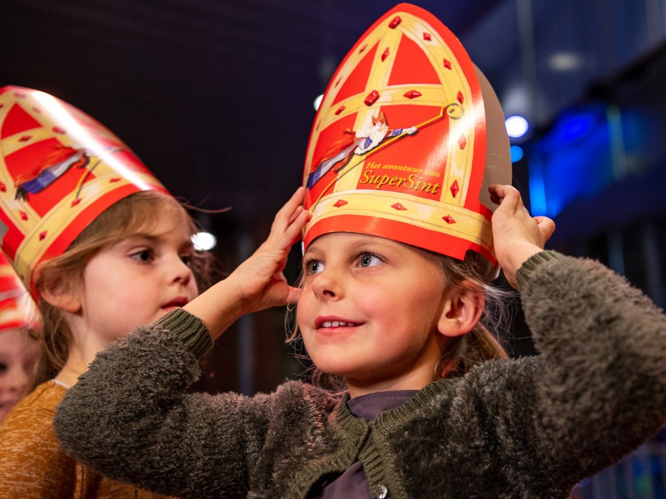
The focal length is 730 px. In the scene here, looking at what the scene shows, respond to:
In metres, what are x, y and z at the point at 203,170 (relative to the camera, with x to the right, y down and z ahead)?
(-1.28, -0.78, 7.34)

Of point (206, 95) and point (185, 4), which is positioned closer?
point (185, 4)

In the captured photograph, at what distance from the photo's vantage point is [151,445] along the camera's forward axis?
1.03m

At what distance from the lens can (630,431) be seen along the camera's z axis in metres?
0.77

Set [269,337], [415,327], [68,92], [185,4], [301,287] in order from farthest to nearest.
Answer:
[269,337] > [68,92] > [185,4] > [301,287] > [415,327]

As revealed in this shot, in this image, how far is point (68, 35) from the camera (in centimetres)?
503

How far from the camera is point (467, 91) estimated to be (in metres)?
1.08

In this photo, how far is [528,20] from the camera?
17.9 ft

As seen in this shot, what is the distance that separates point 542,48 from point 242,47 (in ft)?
7.46

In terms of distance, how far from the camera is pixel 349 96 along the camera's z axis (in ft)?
3.82

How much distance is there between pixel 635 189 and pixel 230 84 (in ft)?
11.0

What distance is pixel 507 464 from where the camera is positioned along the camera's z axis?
87 centimetres

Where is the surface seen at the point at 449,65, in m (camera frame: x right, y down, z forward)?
(0.18, -0.28, 1.11)

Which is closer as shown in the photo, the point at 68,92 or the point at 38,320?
the point at 38,320

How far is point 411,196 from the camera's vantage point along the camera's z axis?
103 centimetres

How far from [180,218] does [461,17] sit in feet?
12.9

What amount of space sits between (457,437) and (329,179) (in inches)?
17.2

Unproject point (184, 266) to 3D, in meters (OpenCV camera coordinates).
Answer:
(-0.29, 0.03, 1.45)

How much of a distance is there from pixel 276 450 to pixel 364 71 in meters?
0.60

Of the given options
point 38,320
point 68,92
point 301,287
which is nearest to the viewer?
point 301,287

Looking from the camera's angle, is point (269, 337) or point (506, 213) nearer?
point (506, 213)

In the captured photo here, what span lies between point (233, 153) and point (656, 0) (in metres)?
3.93

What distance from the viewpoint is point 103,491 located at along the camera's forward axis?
126cm
